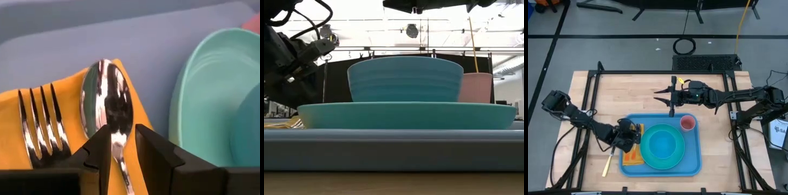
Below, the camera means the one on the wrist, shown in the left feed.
### For alignment with the spoon located at column 106, row 106, how should the TCP move sideways and vertically in the tool frame?
0.9 cm to the left and 1.0 cm up

### The spoon located at column 106, row 106 — how far ahead of the fingertips along the approach axis?
1.5 cm

